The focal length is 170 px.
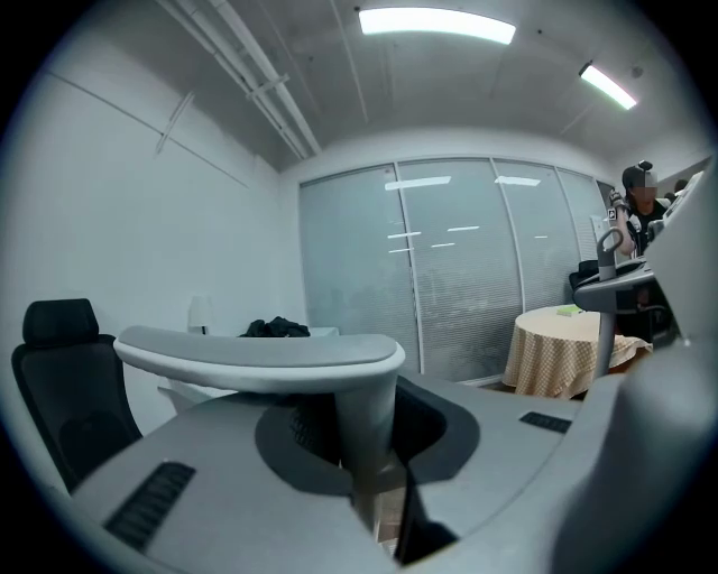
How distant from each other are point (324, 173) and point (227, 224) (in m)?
1.177

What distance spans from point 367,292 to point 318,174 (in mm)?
1450

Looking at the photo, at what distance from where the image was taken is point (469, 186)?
1.453 meters

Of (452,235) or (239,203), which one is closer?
(239,203)

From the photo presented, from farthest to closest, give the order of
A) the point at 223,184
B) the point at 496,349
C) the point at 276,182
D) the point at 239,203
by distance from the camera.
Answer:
1. the point at 276,182
2. the point at 496,349
3. the point at 239,203
4. the point at 223,184

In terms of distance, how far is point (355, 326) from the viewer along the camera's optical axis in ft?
5.268

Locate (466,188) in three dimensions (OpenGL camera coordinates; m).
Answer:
(1.091, 1.007, -1.460)

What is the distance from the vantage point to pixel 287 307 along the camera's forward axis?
170.0cm

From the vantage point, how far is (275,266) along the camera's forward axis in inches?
65.06

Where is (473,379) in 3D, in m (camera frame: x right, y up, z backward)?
(1.151, -0.964, -1.414)

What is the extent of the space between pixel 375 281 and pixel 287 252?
0.984 meters

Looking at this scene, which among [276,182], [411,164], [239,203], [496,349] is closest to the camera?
[239,203]

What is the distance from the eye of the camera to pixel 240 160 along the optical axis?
116.7 cm

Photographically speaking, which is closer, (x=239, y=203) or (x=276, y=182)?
(x=239, y=203)

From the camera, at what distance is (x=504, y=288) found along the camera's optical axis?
4.558ft

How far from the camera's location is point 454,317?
4.809 ft

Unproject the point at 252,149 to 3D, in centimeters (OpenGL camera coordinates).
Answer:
(-112.7, 141.9, -130.3)

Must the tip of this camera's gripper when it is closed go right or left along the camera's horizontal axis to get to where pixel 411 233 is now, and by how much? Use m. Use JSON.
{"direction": "right", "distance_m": 0.468}

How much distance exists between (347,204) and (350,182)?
0.900 feet

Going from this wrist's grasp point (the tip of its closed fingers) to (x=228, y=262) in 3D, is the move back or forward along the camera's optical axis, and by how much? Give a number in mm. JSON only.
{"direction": "forward", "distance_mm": 974}

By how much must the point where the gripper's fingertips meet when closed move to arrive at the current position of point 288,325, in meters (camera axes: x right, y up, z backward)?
(-0.569, -0.260, -1.128)

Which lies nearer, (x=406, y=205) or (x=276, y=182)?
(x=406, y=205)

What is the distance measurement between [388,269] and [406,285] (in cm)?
22.2

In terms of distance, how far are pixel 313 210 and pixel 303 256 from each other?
1.686 ft

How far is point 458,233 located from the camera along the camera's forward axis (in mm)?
1473

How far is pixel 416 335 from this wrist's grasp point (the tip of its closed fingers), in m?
1.554

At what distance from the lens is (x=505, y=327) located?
1.377 metres
